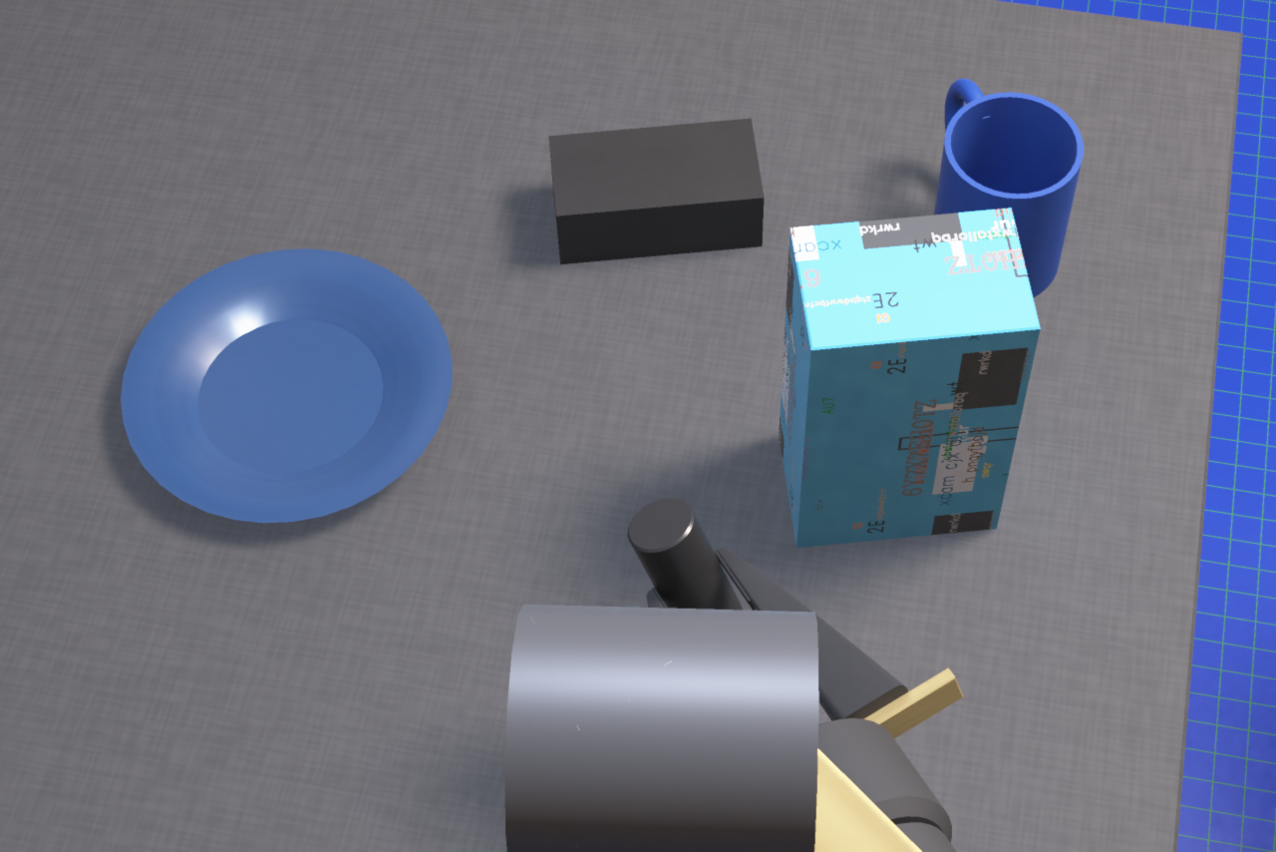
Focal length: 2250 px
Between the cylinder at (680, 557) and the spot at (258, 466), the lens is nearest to the cylinder at (680, 557).
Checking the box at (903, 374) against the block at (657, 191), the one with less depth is the box.
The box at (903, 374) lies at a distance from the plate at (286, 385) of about 13 in.
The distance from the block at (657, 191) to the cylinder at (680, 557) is 12 in.
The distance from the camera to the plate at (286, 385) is 45 in.
